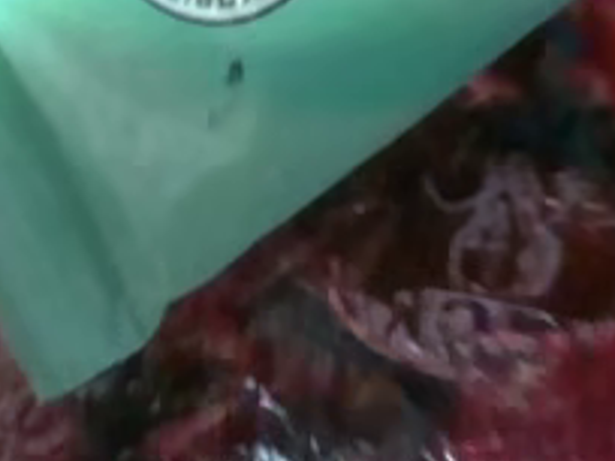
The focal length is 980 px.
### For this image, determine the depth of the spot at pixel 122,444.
3.3 inches

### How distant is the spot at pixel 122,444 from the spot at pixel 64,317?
0.9 inches

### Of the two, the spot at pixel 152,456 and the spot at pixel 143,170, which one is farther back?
the spot at pixel 152,456

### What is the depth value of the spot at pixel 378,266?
3.0 inches

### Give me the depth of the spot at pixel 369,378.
3.1 inches

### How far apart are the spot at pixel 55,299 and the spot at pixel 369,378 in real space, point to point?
1.0 inches

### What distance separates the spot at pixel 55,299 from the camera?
2.5 inches

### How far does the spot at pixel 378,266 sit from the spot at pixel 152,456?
1.0 inches

